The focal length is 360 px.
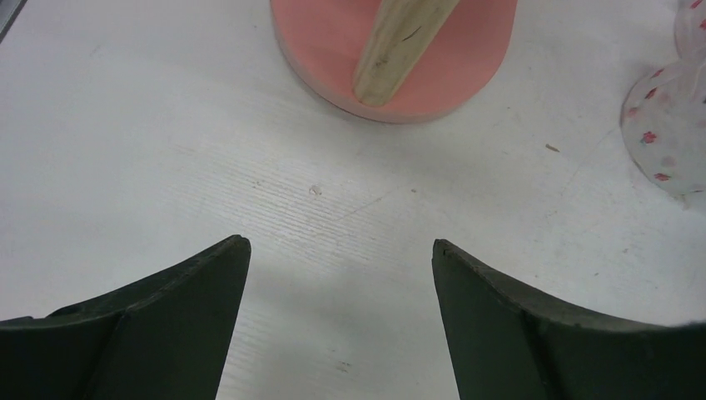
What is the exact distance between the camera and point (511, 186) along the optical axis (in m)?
0.28

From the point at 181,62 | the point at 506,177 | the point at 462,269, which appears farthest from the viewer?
the point at 506,177

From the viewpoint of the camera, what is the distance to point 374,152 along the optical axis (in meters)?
0.27

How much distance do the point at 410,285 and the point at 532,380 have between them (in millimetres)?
189

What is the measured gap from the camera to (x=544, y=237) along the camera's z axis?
276 millimetres

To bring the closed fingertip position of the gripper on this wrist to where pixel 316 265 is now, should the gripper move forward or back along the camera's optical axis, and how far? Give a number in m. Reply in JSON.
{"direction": "forward", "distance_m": 0.097}

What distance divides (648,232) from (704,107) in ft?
0.33

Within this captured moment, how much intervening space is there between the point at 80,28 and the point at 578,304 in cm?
41.2

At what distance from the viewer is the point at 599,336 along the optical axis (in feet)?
0.16

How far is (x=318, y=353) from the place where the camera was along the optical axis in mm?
238

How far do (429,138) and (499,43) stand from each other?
3.37 inches

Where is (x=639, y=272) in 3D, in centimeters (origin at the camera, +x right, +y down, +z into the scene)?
(23.1, 5.4, 28.5)

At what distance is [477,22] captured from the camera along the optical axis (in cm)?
26.1

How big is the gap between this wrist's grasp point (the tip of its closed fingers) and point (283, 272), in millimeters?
105

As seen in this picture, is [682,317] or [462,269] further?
[682,317]

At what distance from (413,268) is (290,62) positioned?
0.552 feet

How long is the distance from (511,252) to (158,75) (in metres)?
0.28

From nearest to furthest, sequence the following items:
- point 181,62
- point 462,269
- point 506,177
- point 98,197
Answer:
point 462,269 < point 98,197 < point 181,62 < point 506,177

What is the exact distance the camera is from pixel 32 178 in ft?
0.74

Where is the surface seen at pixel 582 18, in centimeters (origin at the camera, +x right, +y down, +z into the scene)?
(20.3, -16.3, 31.3)

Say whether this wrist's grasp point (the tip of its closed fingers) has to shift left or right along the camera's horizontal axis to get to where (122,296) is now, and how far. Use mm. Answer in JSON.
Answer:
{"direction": "left", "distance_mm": 49}

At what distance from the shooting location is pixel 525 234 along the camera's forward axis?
0.900 ft

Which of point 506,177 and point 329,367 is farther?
point 506,177

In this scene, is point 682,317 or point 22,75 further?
point 682,317

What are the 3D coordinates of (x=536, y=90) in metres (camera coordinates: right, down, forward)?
(0.153, -0.094, 0.295)

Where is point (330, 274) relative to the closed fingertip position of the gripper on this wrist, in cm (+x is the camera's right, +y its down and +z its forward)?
(-0.9, 3.1, 9.7)

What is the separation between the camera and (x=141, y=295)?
0.09 metres
